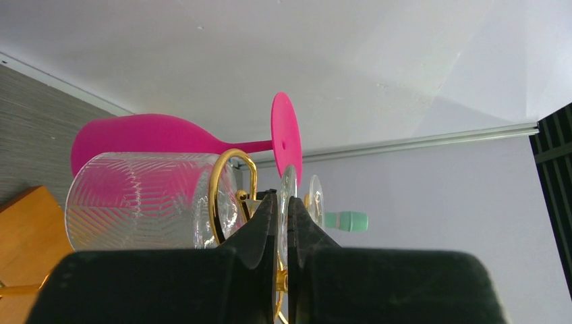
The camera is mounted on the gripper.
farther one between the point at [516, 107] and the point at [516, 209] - the point at [516, 209]
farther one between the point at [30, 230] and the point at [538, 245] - the point at [538, 245]
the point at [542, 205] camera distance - 0.84 meters
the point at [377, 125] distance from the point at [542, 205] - 0.55 meters
